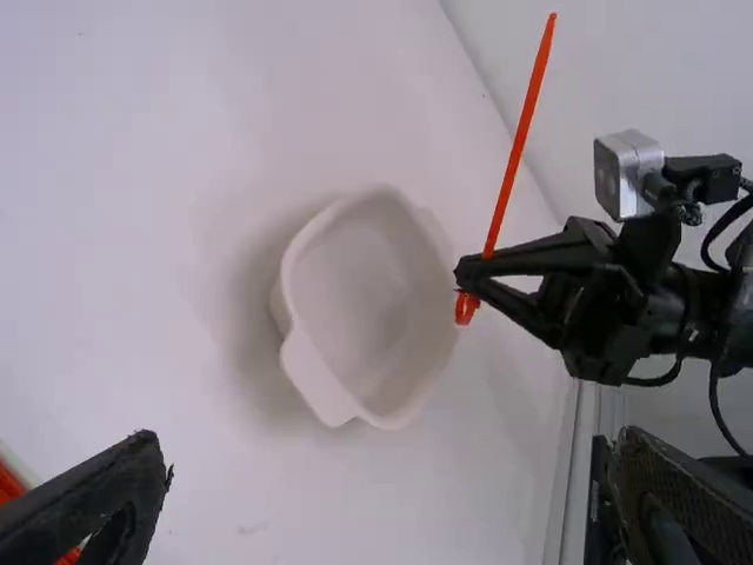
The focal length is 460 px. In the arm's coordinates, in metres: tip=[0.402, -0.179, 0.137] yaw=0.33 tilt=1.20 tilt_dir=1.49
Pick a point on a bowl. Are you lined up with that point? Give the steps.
Bowl: pixel (364, 312)
Spot straight below the gripper: (107, 517)
Gap right in the picture: about 0.144 m
Gap up in the picture: about 0.159 m
Picture right, in the arm's axes = (cos(yaw), sin(yaw)) = (cos(0.33), sin(0.33)) = (0.946, 0.324)
Picture up, in the arm's axes = (-sin(yaw), cos(yaw)) = (-0.324, 0.946)
Move = gap right * picture right + gap up * picture up = 0.144 * (0.946, 0.324) + 0.159 * (-0.324, 0.946) = (0.085, 0.197) m
Target = tip + move = (0.402, -0.179) + (0.085, 0.197) = (0.487, 0.018) m
Distance to move = sqrt(0.085^2 + 0.197^2) = 0.215 m
Lined up (within 0.02 m)? 0.215 >= 0.02, so no
